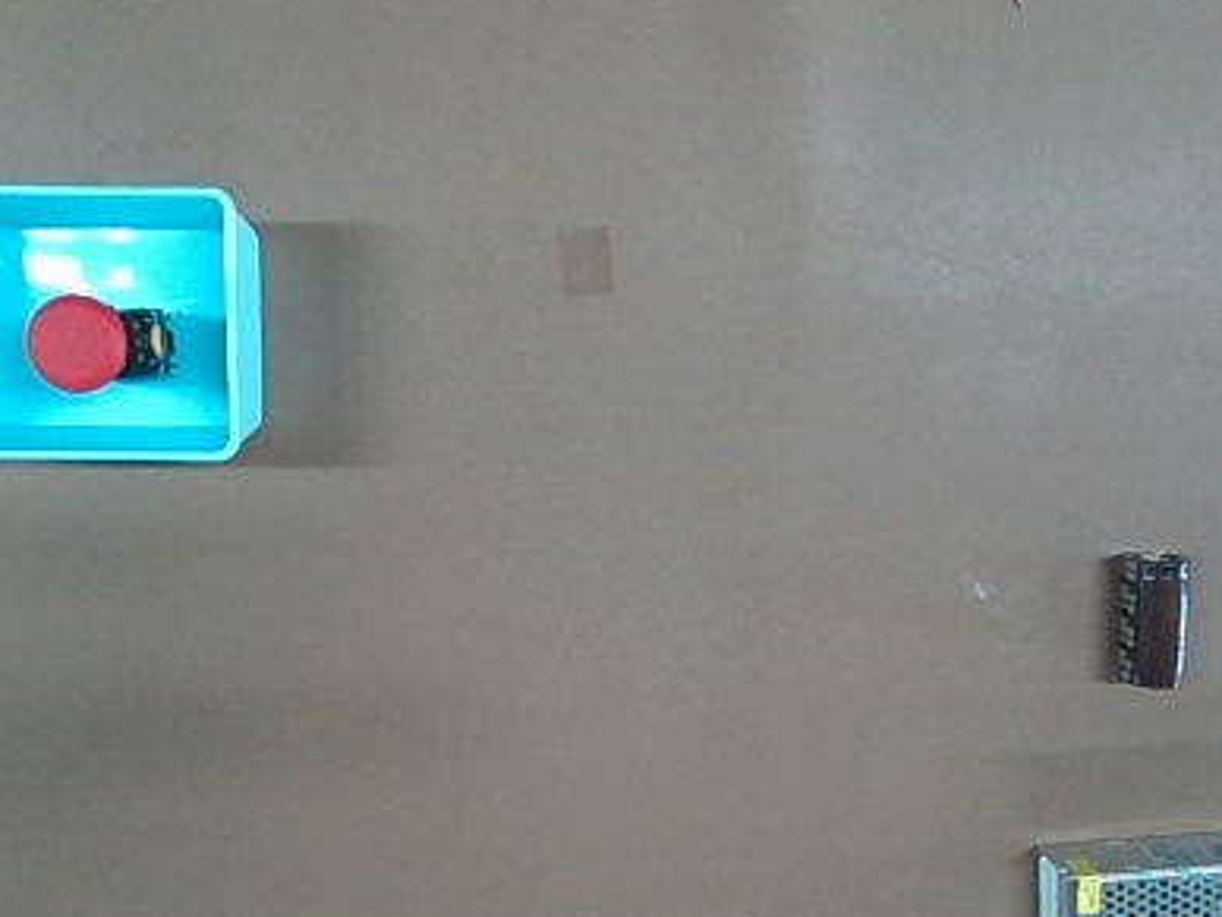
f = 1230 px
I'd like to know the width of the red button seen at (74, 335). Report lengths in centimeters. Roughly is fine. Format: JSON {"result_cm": 4}
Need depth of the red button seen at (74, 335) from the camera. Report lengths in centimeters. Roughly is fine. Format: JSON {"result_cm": 48}
